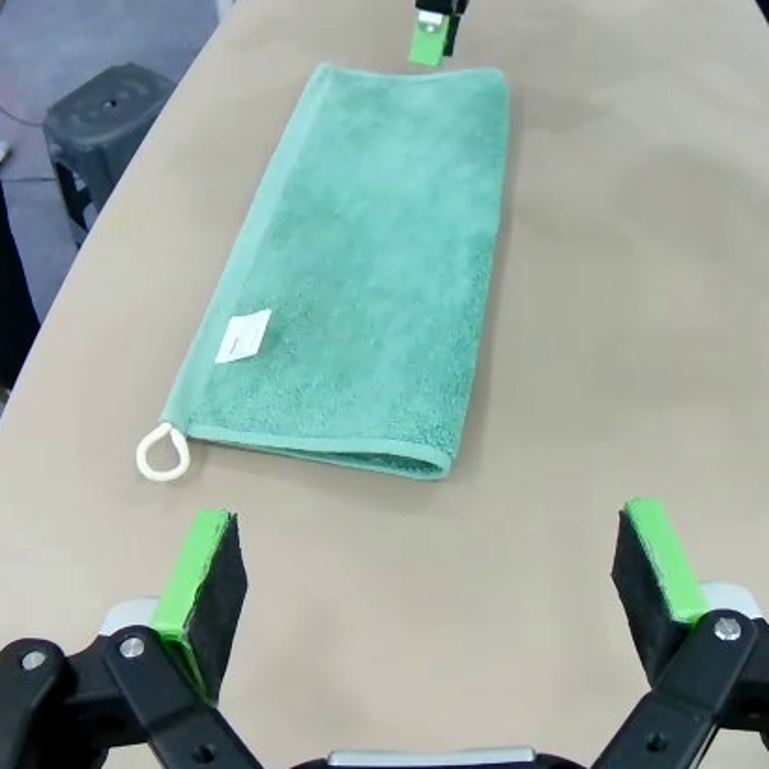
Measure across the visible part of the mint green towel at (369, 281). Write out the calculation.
True span ≈ 16.6 cm
Edge pixels: (231, 259), (486, 300)
Span in the image = √((486 − 231)² + (300 − 259)²) = 258 px
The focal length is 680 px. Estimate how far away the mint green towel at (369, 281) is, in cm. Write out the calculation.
Distance from the camera = focal length × true span ÷ span in the image = 680 × 16.6 ÷ 258 = 43.8 cm
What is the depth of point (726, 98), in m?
0.569
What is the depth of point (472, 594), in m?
0.316
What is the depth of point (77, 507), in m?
0.328
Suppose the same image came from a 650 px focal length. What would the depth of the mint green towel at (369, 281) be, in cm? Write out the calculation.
Distance from the camera = focal length × true span ÷ span in the image = 650 × 16.6 ÷ 258 = 41.8 cm
